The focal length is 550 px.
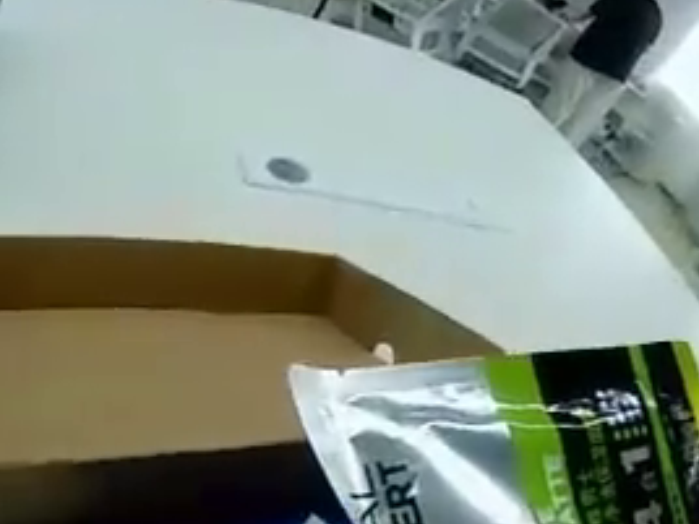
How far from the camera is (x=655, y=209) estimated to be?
3919mm

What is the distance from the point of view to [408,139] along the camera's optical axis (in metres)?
0.684

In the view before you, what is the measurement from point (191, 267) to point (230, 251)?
0.025 m

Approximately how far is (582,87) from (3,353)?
3.616 m

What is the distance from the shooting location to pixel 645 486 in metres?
0.145

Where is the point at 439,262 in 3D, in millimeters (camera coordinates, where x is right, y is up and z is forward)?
(81, 0, 496)

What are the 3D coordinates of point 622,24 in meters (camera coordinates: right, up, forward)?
(1.522, 1.527, 2.809)

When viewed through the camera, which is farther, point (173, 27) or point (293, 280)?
point (173, 27)

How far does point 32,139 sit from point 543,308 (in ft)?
1.638

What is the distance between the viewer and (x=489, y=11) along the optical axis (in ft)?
9.281

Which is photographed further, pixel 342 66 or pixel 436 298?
pixel 342 66

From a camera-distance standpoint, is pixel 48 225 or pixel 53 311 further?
pixel 48 225

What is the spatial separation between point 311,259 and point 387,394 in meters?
0.211

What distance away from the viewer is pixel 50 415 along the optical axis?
174mm

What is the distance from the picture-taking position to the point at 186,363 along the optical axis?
244 mm

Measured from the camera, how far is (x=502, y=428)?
142 millimetres

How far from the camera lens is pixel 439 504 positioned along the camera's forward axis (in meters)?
0.123
